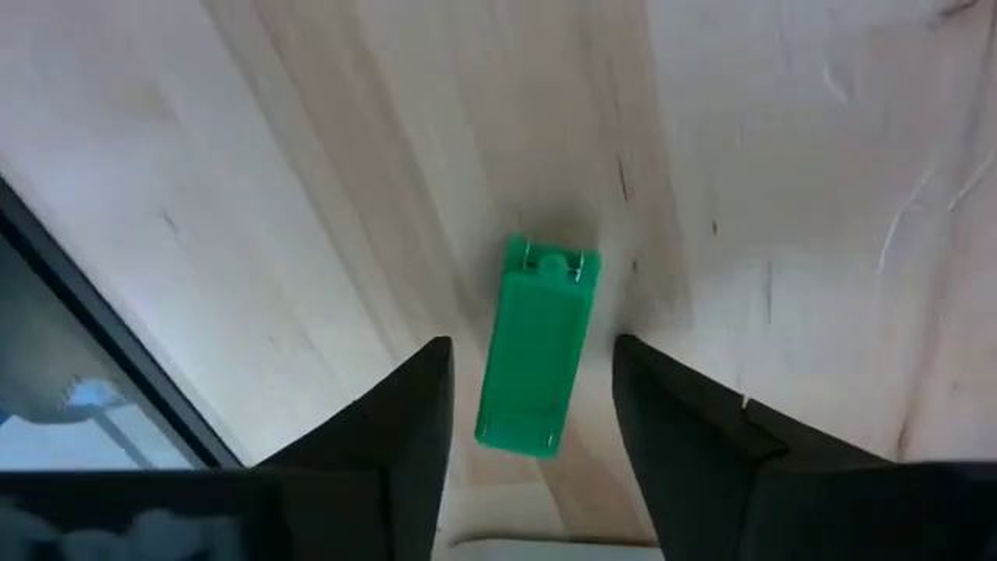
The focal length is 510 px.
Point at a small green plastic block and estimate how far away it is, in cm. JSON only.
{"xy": [549, 273], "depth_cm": 9.0}
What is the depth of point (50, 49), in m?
0.099
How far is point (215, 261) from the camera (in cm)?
12.1
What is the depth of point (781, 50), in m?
0.076
